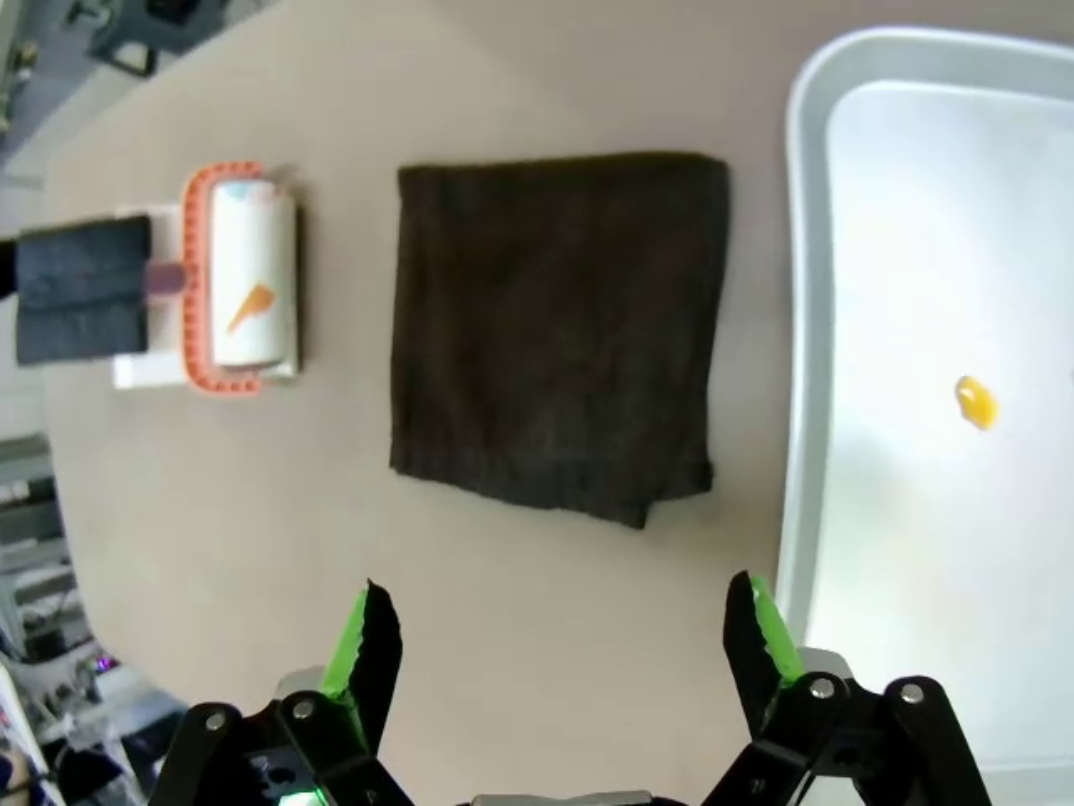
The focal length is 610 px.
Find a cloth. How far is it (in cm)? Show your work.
Position in the image: (554, 328)
Edge pixels: (552, 508), (565, 159)
Size in pixels = √((565 − 552)² + (508 − 159)²) = 349 px
Real size ≈ 16.8 cm
Depth = focal length × real size ÷ size in pixels = 610 × 16.8 ÷ 349 = 29.4 cm
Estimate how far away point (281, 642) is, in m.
0.411
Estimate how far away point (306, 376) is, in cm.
36.2
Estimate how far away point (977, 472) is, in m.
0.214
